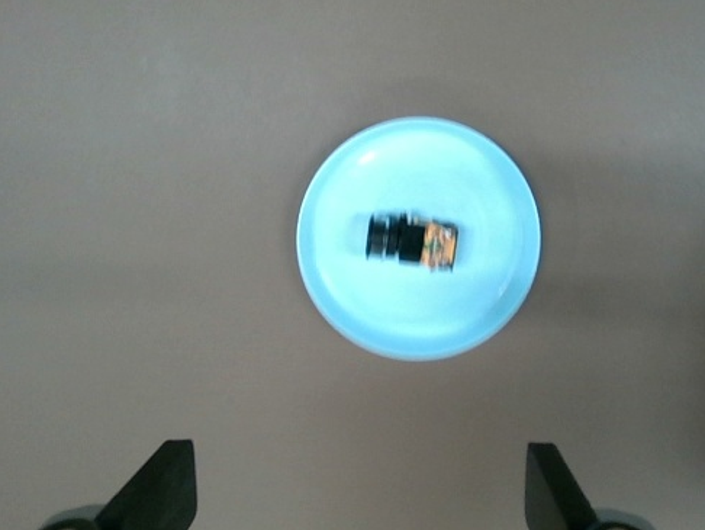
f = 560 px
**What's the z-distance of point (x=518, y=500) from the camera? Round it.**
The picture puts point (x=518, y=500) at a depth of 48 cm.

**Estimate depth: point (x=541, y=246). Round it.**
From the lens, point (x=541, y=246) is about 44 cm away.

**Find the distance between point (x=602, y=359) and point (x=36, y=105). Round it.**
The estimated distance from point (x=36, y=105) to point (x=602, y=359) is 49 cm.

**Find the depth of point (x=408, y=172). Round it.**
The camera sees point (x=408, y=172) at a depth of 43 cm.

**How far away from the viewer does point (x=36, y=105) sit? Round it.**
Point (x=36, y=105) is at a depth of 45 cm.

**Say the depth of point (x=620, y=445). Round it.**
The distance between the lens and point (x=620, y=445) is 46 cm.

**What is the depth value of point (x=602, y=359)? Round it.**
The depth of point (x=602, y=359) is 45 cm.

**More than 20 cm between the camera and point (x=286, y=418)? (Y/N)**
Y.

